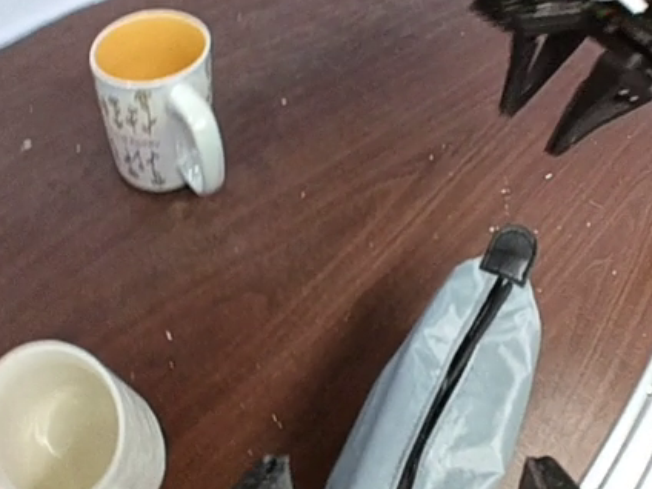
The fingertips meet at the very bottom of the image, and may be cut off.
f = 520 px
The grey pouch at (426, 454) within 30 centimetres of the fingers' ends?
yes
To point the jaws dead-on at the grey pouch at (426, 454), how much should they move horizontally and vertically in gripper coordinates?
right: 1.1 centimetres / down: 12.5 centimetres
